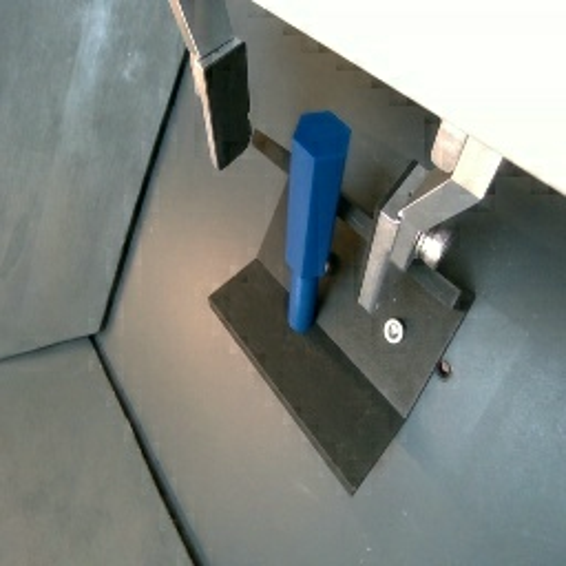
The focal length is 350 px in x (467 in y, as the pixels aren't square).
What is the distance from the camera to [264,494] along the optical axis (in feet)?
0.77

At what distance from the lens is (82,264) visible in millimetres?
338

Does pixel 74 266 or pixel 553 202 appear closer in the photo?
pixel 553 202

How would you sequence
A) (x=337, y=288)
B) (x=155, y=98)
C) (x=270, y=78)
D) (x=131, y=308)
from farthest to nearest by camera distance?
(x=131, y=308), (x=155, y=98), (x=270, y=78), (x=337, y=288)

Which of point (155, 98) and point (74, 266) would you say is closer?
point (155, 98)

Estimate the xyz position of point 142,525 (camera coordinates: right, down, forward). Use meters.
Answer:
(-0.109, 0.148, 0.277)

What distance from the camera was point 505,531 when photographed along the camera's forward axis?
6.10 inches

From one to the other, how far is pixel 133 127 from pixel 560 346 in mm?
322

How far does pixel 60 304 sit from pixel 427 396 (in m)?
0.34

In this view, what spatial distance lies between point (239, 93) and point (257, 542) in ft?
0.70

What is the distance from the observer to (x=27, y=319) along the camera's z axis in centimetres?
35.1

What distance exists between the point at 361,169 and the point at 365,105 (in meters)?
0.03

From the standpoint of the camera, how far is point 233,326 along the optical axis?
0.21 metres

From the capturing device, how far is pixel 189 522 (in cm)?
27.7

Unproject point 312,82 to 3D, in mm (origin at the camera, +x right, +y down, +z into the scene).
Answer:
(24, -98, 225)

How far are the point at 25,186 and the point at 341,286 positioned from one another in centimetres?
30.3

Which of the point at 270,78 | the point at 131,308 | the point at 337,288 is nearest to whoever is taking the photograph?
the point at 337,288

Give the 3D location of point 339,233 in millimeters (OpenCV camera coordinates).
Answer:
(37, -22, 201)

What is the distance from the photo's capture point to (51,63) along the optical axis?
0.957 ft

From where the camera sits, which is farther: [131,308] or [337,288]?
[131,308]

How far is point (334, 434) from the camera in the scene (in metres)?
0.17

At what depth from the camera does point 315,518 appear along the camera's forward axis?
8.30 inches

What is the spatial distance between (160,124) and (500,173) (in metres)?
0.27
